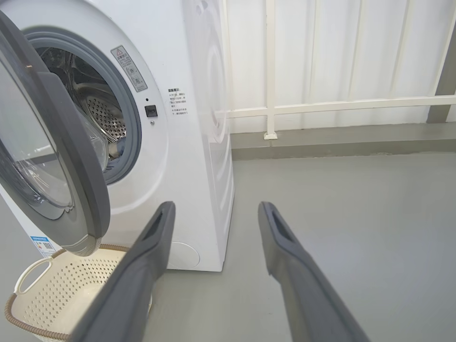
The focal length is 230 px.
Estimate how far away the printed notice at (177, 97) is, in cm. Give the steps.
True size ≈ 4.4 cm
Opposite edges: (176, 88), (180, 114)
Apparent size = √((180 − 176)² + (114 − 88)²) = 26 px
Depth = focal length × true size / apparent size = 230 × 4.4 / 26 = 38.9 cm
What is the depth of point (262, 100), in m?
0.96
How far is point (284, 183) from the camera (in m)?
0.89
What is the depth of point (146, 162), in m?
0.48
